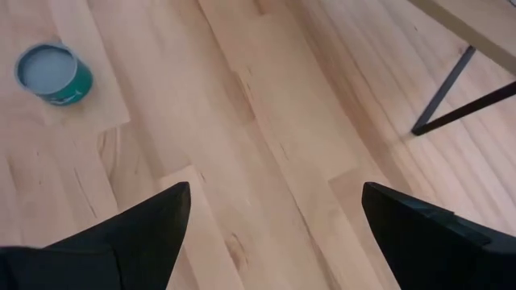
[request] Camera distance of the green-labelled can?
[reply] about 29.0 centimeters
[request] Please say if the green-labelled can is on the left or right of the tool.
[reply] left
